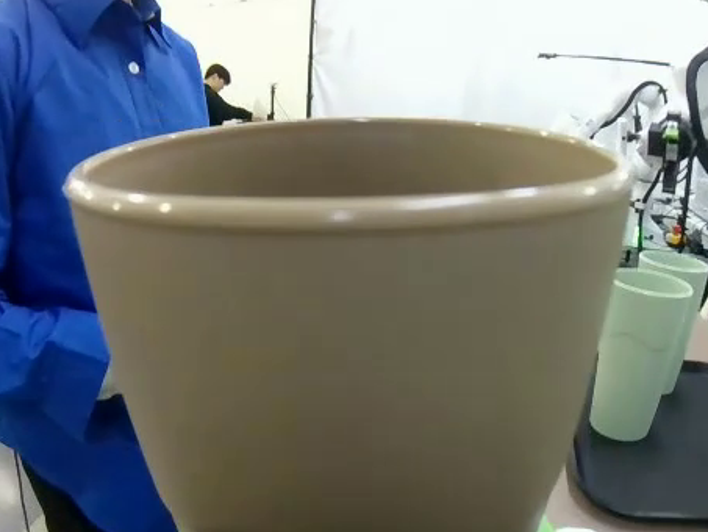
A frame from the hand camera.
[INFO] point 518,141 camera distance (inches): 3.7
[INFO] the upright tan cup at 358,376 camera distance (inches): 2.1
[INFO] point 288,424 camera distance (inches): 2.2
